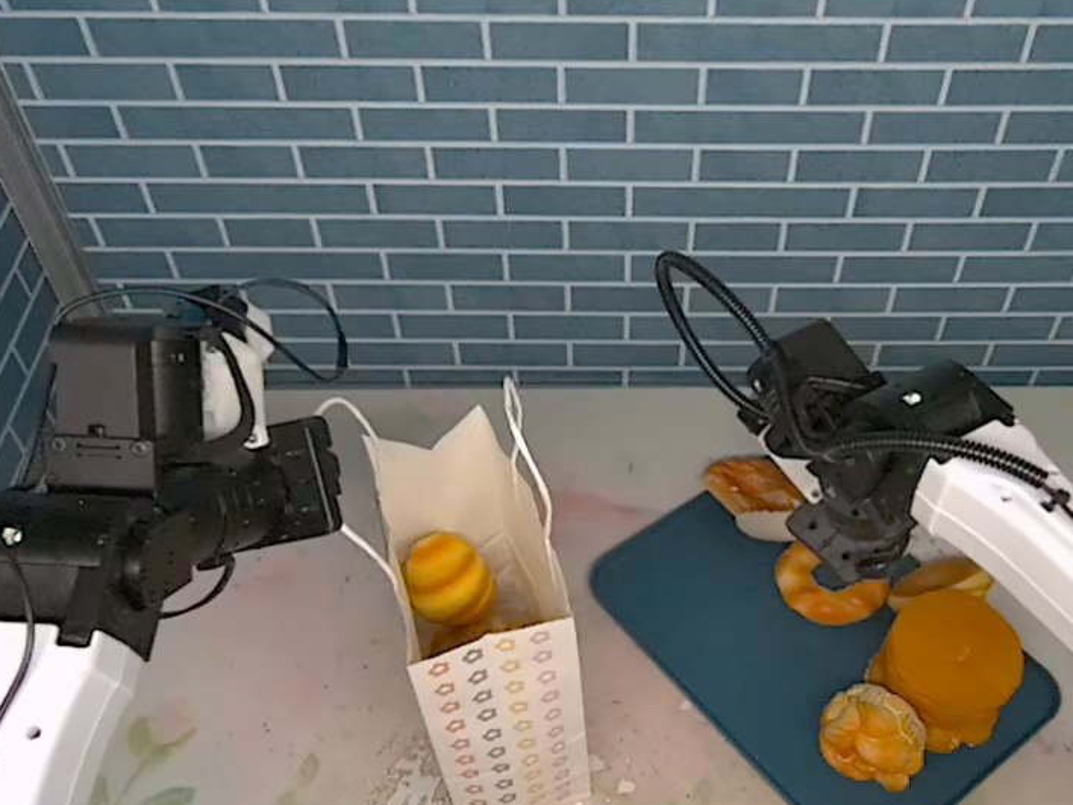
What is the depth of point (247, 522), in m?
0.59
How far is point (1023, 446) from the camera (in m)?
0.59
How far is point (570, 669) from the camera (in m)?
0.77
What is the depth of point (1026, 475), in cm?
55.9
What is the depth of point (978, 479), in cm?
58.5
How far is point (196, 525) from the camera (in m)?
0.55
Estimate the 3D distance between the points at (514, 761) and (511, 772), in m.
0.01
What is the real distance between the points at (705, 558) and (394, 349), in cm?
43.2
